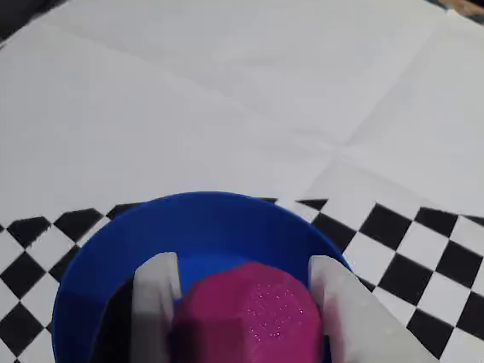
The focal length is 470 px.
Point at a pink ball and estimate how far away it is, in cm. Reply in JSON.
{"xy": [247, 332], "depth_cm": 9.0}
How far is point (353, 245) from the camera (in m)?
0.205
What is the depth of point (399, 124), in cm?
26.0
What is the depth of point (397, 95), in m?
0.279
